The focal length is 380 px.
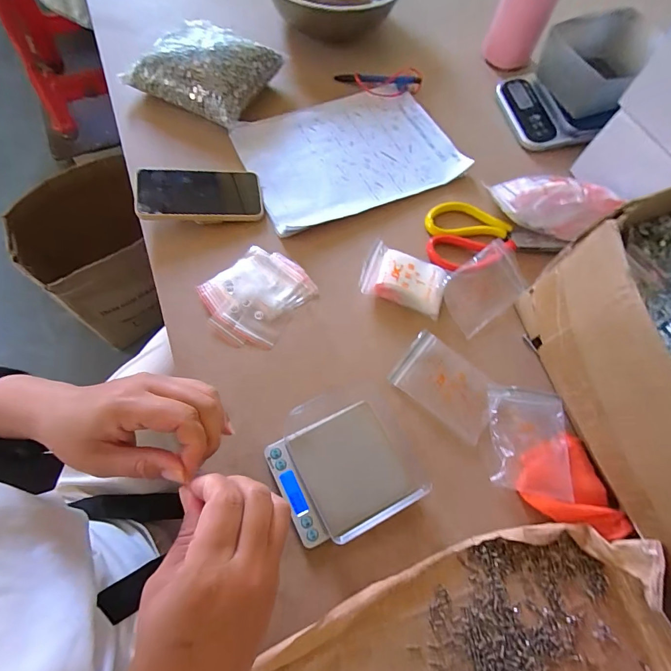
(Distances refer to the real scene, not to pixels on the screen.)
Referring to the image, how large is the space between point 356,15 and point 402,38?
0.317ft

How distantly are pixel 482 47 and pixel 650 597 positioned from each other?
2.636 ft

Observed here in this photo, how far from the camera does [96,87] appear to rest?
1.31 metres

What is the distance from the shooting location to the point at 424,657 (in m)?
0.34

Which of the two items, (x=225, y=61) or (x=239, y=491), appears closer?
(x=239, y=491)

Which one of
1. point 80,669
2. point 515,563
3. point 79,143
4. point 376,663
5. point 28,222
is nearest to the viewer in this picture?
point 80,669

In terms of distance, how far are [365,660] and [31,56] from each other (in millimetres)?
1804

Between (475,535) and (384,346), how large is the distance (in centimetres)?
21.9

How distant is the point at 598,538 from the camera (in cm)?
36.9

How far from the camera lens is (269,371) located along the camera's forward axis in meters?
0.44

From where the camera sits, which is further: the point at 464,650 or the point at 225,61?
the point at 225,61

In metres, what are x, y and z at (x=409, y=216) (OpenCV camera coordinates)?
(0.099, -0.161, 0.534)

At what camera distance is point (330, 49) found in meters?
0.71

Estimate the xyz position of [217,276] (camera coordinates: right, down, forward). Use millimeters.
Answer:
(-148, -72, 472)

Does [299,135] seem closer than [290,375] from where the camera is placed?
No

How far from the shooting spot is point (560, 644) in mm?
352

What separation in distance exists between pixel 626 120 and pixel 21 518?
0.77 metres

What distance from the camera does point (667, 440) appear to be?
1.029 ft

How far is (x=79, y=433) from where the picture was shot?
24.1cm

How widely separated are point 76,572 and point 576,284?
0.48 metres

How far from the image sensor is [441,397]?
435 millimetres

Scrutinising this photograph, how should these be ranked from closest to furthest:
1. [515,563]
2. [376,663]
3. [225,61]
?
[376,663], [515,563], [225,61]

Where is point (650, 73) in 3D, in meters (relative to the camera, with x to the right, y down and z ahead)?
(0.358, -0.298, 0.467)
